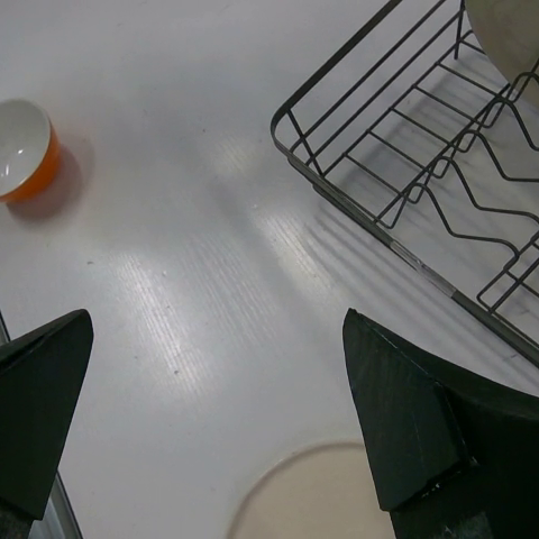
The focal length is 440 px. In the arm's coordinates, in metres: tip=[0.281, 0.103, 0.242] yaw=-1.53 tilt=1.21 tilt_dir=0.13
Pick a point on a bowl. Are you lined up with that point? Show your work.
Bowl: at (6, 157)
Spot straight below the gripper: (296, 376)
Gap right in the picture ≈ -0.311 m
Gap up in the picture ≈ 0.242 m
Picture right, in the arm's axes = (cos(yaw), sin(yaw)) = (cos(-1.53), sin(-1.53)) = (0.041, -0.999)
Picture up, in the arm's axes = (-sin(yaw), cos(yaw)) = (0.999, 0.041)
Move = gap right × picture right + gap up × picture up = -0.311 × (0.041, -0.999) + 0.242 × (0.999, 0.041) = (0.229, 0.321) m
New position = tip + move = (0.281, 0.103) + (0.229, 0.321) = (0.510, 0.424) m
Distance to move = √(0.229² + 0.321²) = 0.394 m
Lined up (within 0.02 m)? 0.394 ≥ 0.02, so no
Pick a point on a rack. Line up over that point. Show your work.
Rack: at (430, 152)
Spot straight below the gripper: (296, 376)
Gap right in the picture ≈ 0.128 m
Gap up in the picture ≈ 0.192 m
Picture right, in the arm's axes = (cos(yaw), sin(yaw)) = (cos(-1.53), sin(-1.53)) = (0.041, -0.999)
Picture up, in the arm's axes = (-sin(yaw), cos(yaw)) = (0.999, 0.041)
Move = gap right × picture right + gap up × picture up = 0.128 × (0.041, -0.999) + 0.192 × (0.999, 0.041) = (0.197, -0.120) m
New position = tip + move = (0.281, 0.103) + (0.197, -0.120) = (0.478, -0.017) m
Distance to move = √(0.197² + (-0.120)²) = 0.231 m
Lined up to begin with (within 0.02 m)? 0.231 ≥ 0.02, so no
